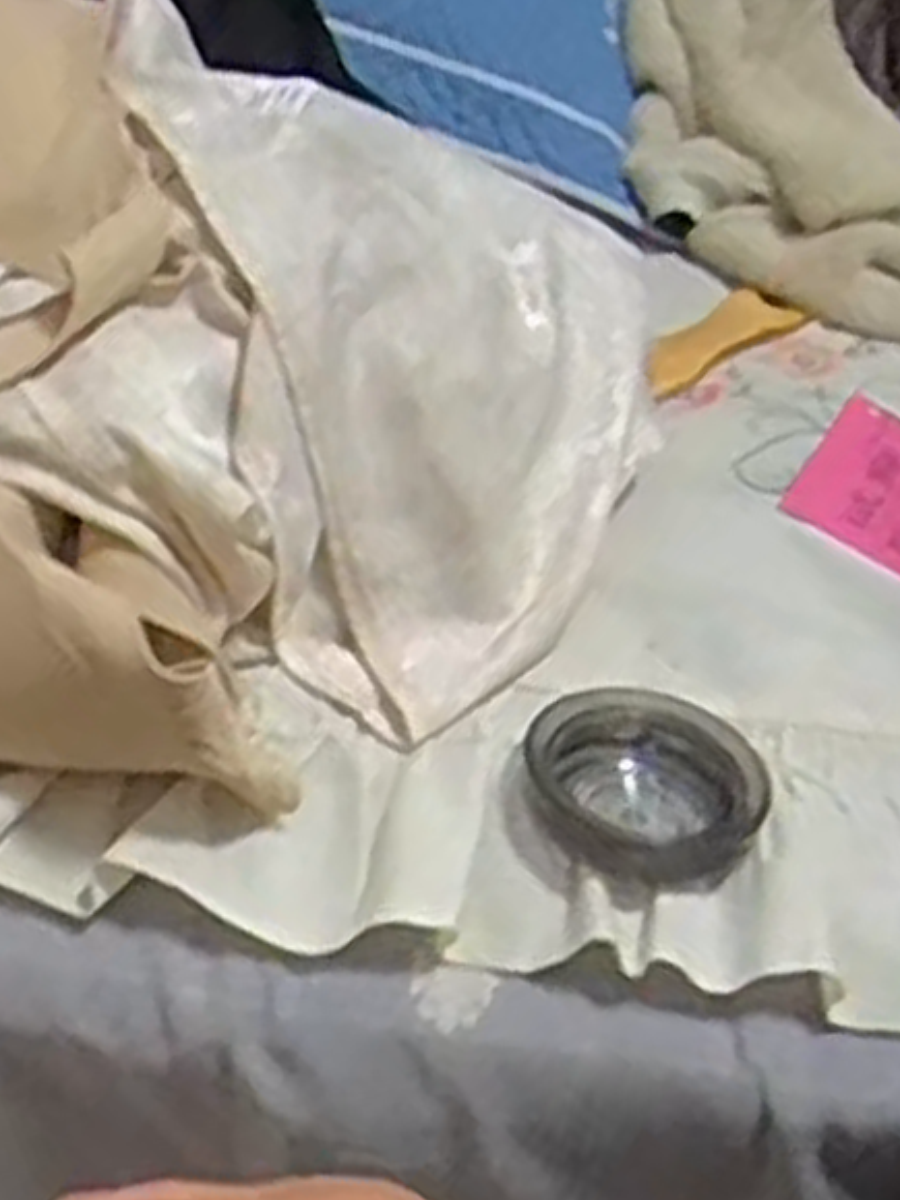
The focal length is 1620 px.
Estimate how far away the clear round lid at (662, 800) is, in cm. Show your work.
Endpoints: (529, 784), (771, 784)
Actual size ≈ 7.2 cm
Size in pixels = 771 - 529 = 242 px
Depth = focal length * actual size / size in pixels = 1620 * 7.2 / 242 = 48.2 cm
